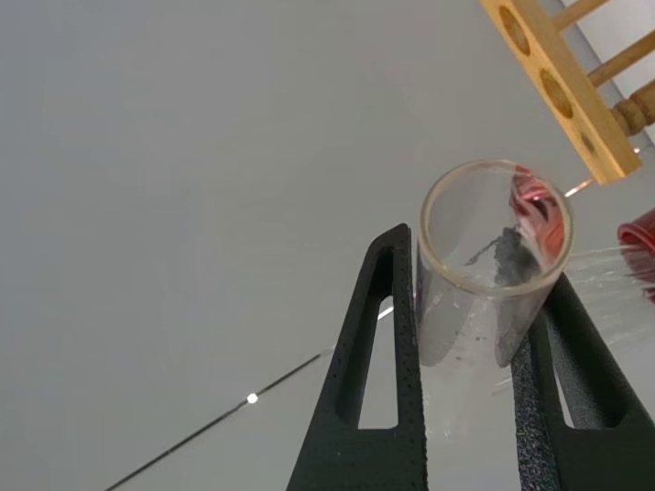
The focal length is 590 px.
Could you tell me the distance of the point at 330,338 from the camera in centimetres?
46.4

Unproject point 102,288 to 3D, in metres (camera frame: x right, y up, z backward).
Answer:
(-0.177, -0.035, -0.500)

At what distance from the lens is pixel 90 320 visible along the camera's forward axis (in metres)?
0.50

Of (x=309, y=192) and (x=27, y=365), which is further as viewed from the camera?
(x=27, y=365)

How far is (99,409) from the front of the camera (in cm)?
50.7

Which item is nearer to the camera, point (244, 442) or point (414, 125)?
point (414, 125)

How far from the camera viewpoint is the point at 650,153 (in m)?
0.41

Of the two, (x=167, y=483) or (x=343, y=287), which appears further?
(x=167, y=483)

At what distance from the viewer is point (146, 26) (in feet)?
1.58

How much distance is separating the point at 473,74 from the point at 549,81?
211mm

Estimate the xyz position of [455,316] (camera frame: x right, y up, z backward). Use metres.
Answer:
(0.021, -0.011, -0.093)

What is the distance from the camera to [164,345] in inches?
19.40

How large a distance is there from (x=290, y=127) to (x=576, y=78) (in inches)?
11.02

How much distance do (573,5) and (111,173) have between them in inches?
14.56

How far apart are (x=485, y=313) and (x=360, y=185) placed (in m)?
0.37

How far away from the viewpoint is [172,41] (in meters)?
0.48

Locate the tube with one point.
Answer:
(494, 226)

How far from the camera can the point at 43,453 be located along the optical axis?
1.702 ft
